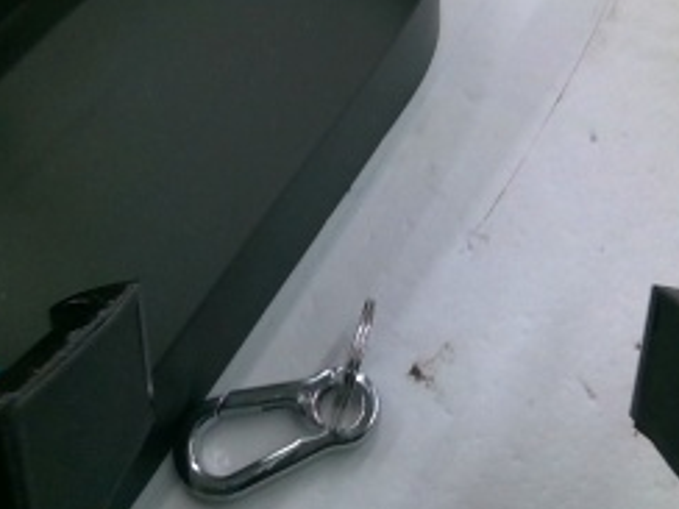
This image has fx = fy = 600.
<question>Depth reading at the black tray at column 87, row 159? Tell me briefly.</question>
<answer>Estimated at 18.6 centimeters.</answer>
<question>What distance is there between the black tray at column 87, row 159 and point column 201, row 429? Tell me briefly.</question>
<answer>My estimate is 9.7 centimeters.</answer>
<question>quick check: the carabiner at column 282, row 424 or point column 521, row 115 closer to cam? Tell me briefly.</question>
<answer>The nearer one is the carabiner at column 282, row 424.</answer>
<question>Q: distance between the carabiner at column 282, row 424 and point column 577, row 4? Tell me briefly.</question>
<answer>It's about 16.3 centimeters.</answer>
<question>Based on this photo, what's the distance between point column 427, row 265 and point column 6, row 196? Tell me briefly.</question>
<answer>The distance is about 12.8 centimeters.</answer>
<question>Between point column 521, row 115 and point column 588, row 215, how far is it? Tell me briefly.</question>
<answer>They're about 3.8 centimeters apart.</answer>
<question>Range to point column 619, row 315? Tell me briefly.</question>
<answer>It's about 14.6 centimeters away.</answer>
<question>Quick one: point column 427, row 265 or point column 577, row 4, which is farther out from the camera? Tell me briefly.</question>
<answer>Point column 577, row 4 is farther.</answer>
